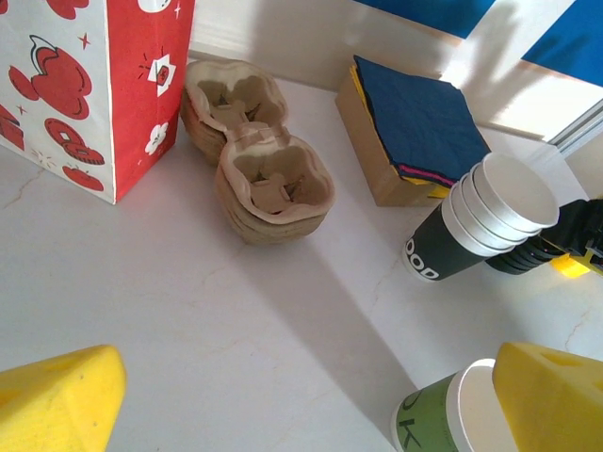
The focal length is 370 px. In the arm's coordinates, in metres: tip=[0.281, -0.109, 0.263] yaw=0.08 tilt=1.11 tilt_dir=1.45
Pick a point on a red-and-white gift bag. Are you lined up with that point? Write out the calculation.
Red-and-white gift bag: pixel (92, 68)
Spot straight below the gripper: (186, 448)
Offset right in the image: about -0.115 m
Offset up in the image: about 0.200 m
Image right, in the arm's axes = (cos(yaw), sin(yaw)) = (cos(0.08), sin(0.08)) = (0.997, 0.080)
Image up, in the arm's axes = (-sin(yaw), cos(yaw)) = (-0.080, 0.997)
Move = offset right * image right + offset up * image up = -0.115 * (0.997, 0.080) + 0.200 * (-0.080, 0.997) = (-0.131, 0.190) m
New position = tip + move = (0.281, -0.109) + (-0.131, 0.190) = (0.150, 0.081) m
Length of the move = sqrt((-0.131)^2 + 0.190^2) = 0.231 m
Lined up (within 0.02 m)? 0.231 >= 0.02, so no
